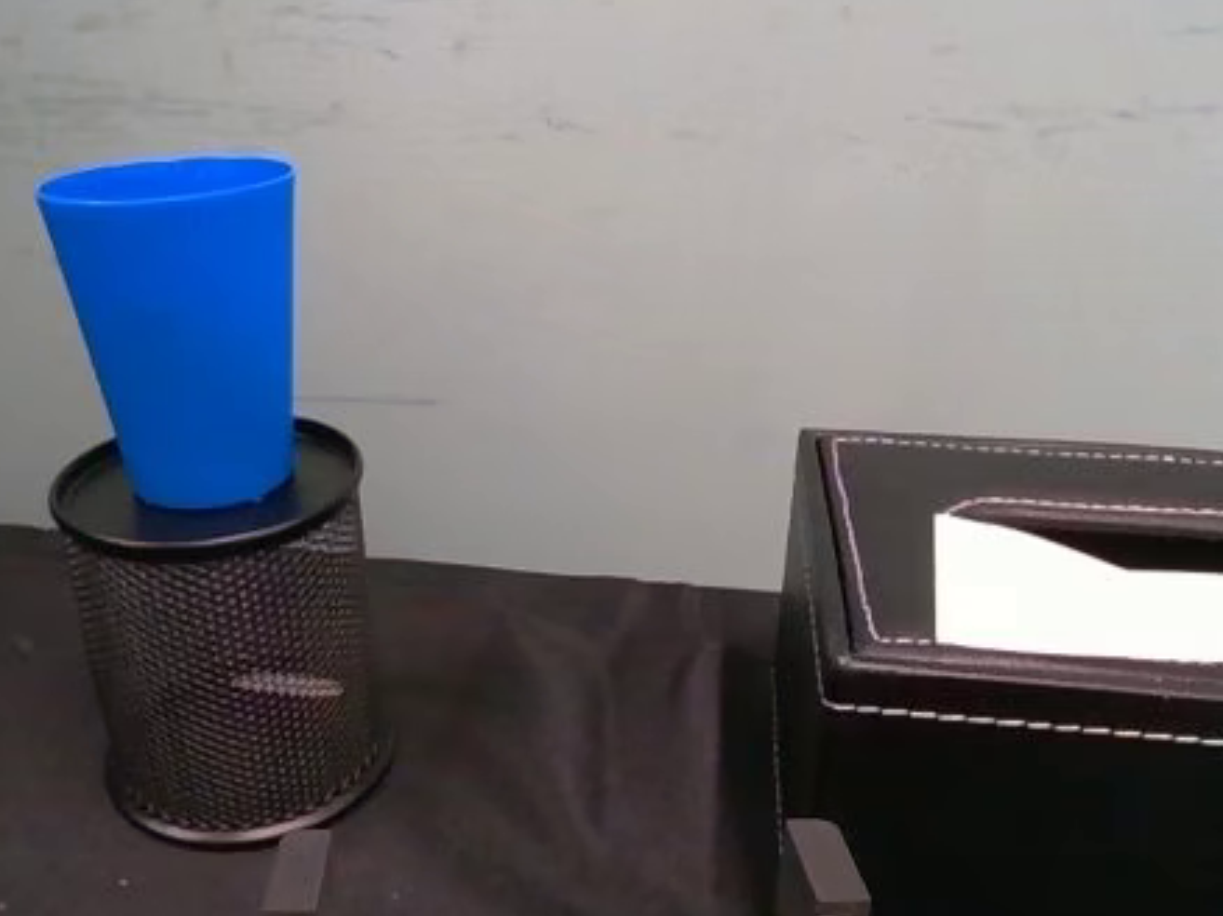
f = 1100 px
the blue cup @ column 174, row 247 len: 9.4 centimeters
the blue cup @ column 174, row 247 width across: 5.1 centimeters
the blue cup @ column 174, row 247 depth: 24.8 centimeters
